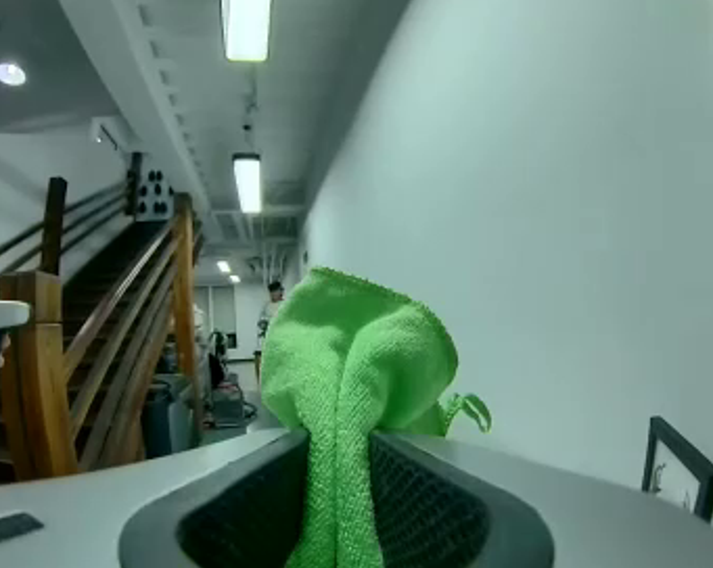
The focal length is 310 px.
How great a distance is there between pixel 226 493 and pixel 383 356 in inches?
2.72

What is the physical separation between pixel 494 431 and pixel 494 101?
2.559 feet

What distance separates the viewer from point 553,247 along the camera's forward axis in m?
0.536

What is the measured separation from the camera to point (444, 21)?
2.429 ft

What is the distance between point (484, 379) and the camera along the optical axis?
748 millimetres

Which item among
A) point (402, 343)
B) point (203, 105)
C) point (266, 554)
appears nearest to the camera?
point (266, 554)

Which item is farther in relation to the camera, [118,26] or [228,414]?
[228,414]

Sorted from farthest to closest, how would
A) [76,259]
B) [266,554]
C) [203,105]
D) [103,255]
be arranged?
[103,255], [76,259], [203,105], [266,554]

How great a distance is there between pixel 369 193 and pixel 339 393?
4.721 feet

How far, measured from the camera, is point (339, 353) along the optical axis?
11.9cm

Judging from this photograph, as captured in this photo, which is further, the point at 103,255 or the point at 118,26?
the point at 103,255

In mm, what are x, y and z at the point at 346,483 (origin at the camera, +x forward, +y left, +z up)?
(97, 3, -68)

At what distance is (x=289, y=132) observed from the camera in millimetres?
2392

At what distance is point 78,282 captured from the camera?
2.707 m

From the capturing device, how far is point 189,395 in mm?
2223

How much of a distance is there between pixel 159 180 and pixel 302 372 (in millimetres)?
5785

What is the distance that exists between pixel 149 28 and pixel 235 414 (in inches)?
125.87

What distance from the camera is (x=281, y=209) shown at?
3.438 metres

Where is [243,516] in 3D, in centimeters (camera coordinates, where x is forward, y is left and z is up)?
(6.7, 2.8, -6.0)

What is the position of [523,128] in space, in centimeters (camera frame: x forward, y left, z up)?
(56.4, -34.1, 31.5)

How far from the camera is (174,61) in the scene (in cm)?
141.0

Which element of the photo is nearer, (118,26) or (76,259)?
(118,26)

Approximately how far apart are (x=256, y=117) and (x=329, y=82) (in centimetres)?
63.1
